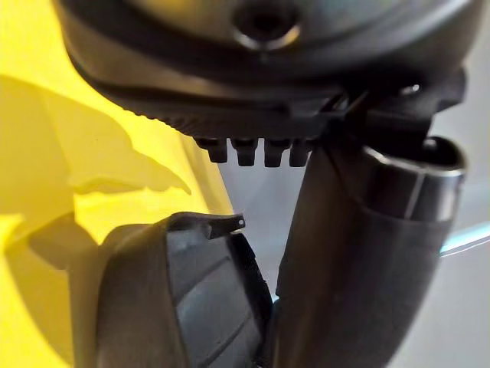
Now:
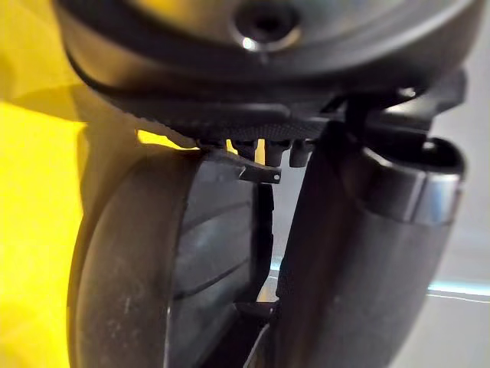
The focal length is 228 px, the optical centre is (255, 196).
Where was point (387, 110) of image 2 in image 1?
moved
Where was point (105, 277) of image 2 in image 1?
out of view
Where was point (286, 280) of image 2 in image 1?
on the gripper
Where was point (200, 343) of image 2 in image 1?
out of view
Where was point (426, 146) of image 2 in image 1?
on the gripper
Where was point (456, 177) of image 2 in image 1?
on the gripper
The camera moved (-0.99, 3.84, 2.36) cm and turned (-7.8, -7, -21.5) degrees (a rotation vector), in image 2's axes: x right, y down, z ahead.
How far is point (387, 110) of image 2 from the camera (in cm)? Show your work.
Match in image 1: it moved, so can't triangulate
Depth by eye ≈ 5.3 cm
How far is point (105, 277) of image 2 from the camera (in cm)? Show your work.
Match in image 1: out of view, so can't triangulate
Depth by eye ≈ 7.6 cm
